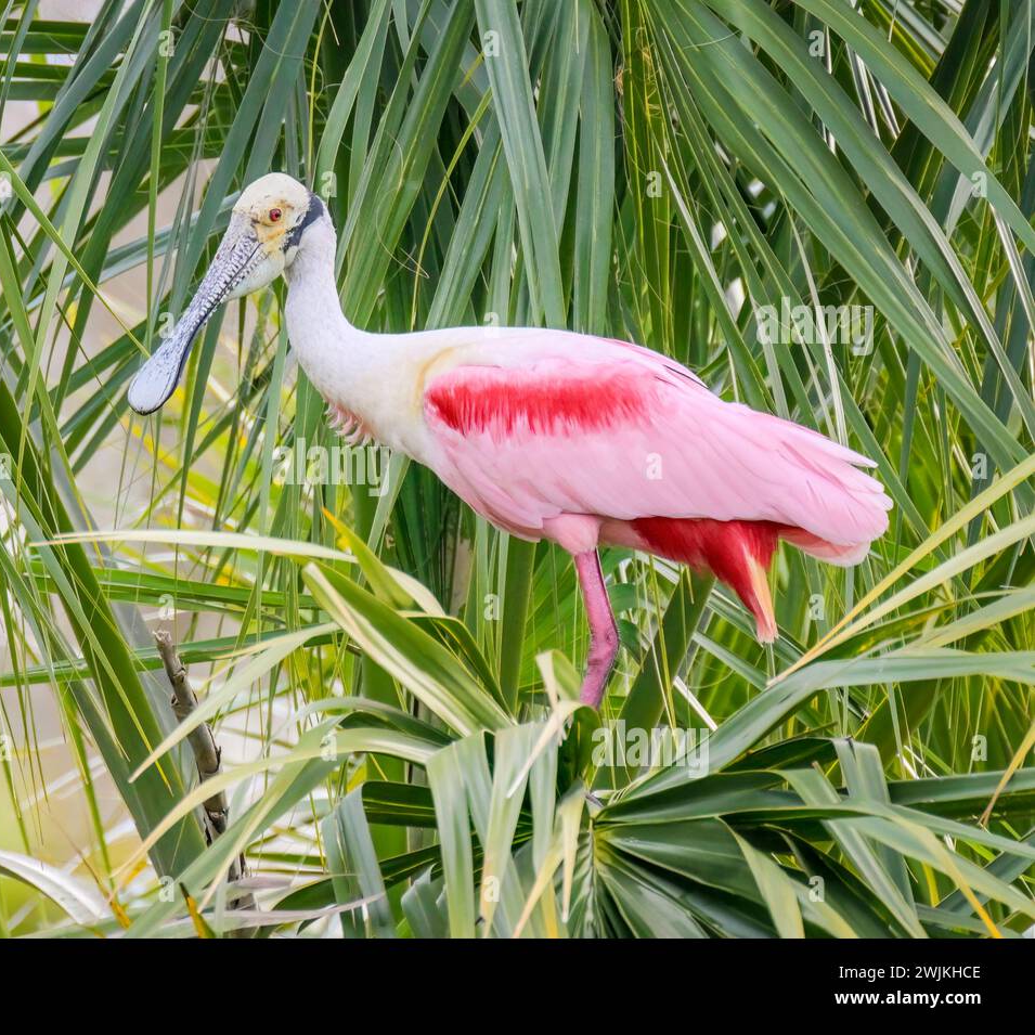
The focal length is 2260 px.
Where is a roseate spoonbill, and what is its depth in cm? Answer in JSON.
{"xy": [546, 427], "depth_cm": 166.4}
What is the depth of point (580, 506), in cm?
166.7
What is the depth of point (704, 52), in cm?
167.1
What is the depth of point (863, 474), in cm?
163.6
